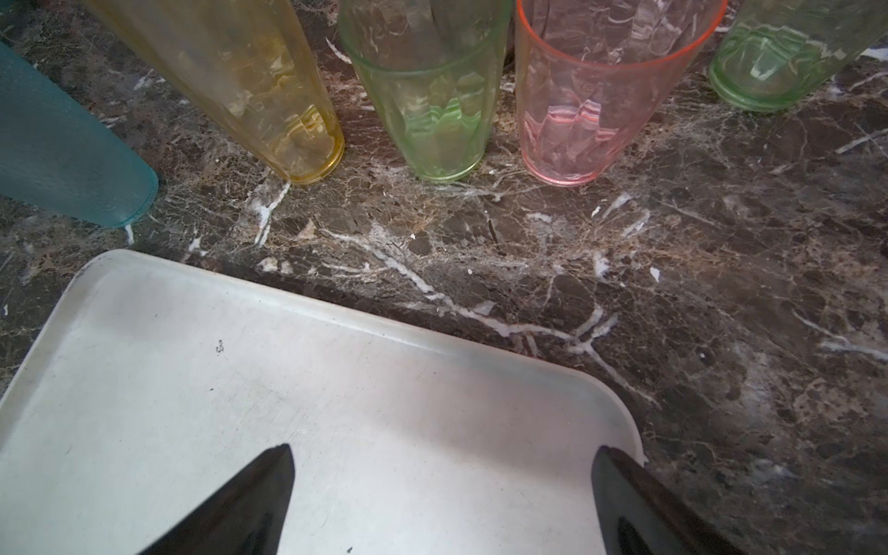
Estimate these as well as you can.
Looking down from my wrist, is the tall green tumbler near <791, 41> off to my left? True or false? False.
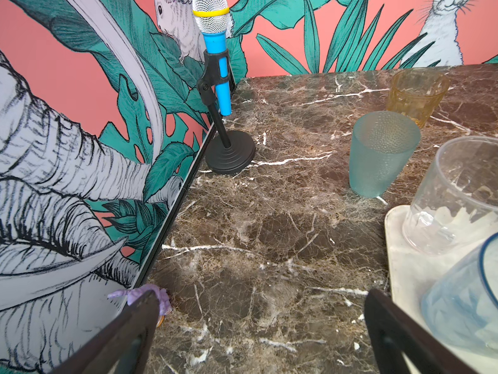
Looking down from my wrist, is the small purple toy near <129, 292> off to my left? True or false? True.
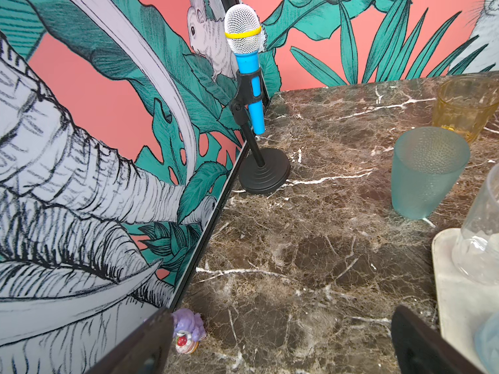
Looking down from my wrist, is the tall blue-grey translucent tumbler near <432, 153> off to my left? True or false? False.
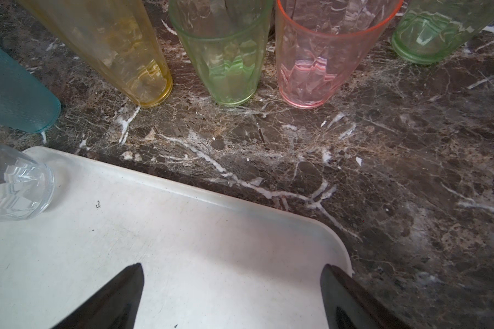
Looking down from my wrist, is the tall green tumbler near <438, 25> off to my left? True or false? False.
